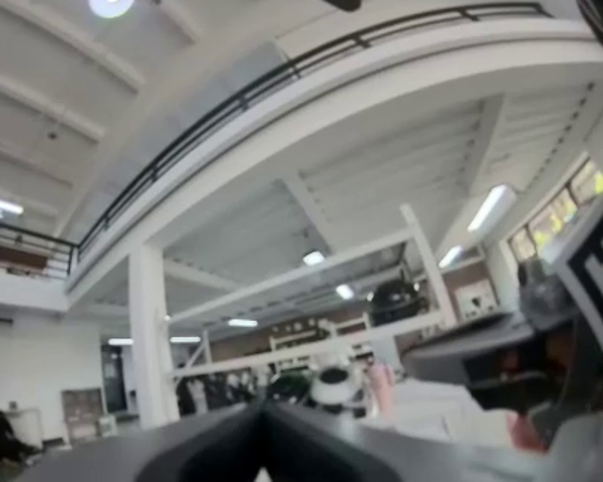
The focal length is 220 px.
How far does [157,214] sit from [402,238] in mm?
1805

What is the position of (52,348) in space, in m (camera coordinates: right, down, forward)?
(-4.221, 1.608, 2.089)

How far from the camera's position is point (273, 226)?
258.6 cm

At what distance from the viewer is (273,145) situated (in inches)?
56.79

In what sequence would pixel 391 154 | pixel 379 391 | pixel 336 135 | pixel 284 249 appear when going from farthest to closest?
pixel 284 249 > pixel 391 154 > pixel 336 135 > pixel 379 391

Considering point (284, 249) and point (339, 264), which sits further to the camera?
point (284, 249)

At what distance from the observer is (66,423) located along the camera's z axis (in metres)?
1.606

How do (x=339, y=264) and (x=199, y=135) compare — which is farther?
(x=199, y=135)

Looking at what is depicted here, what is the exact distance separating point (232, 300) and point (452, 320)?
1.164m

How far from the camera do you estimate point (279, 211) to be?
7.769 ft

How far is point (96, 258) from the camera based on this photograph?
1.932m

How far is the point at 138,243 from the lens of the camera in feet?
5.540

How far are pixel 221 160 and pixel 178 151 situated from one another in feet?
3.441

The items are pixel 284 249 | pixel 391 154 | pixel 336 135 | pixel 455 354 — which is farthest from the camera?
pixel 284 249

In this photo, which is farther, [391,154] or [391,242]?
[391,154]

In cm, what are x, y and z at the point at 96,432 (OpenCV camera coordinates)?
(-359.4, 326.0, 197.5)

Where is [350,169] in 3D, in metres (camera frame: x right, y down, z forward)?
(0.447, -0.659, 2.108)

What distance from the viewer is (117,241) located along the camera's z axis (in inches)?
73.49

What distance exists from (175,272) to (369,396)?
245.2 cm

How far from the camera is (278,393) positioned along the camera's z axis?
3.524 ft

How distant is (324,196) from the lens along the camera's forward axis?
2.342 meters

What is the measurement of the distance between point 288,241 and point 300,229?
0.877ft

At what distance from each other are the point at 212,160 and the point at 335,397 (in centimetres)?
177.0
